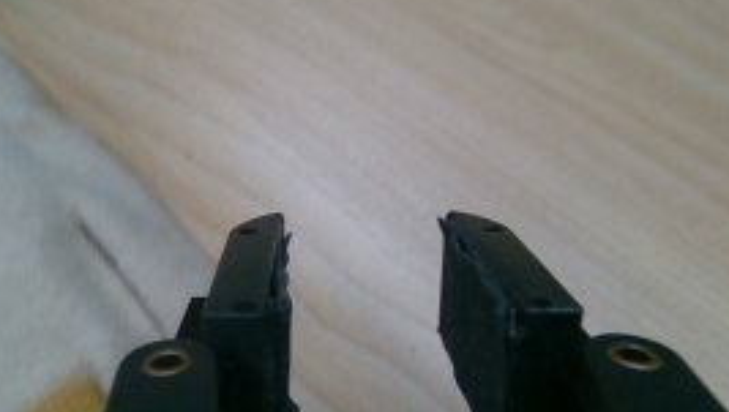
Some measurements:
(1) Compare the depth of point (372, 274) and point (290, 80); which is closer to the camera?
Solution: It's point (372, 274).
(2) Camera-to-point (359, 6) range? Use cm.
Solution: Roughly 22.4 cm from the viewpoint.
(3) I'd like the distance from the camera to point (345, 118). Use cm.
Solution: Looks like 19.5 cm.
(4) Farther one, point (241, 1) or point (247, 347)?
Solution: point (241, 1)
(5) How far is point (596, 45) from me, looking through this camera? Use cm.
Solution: 21.4 cm from the camera.
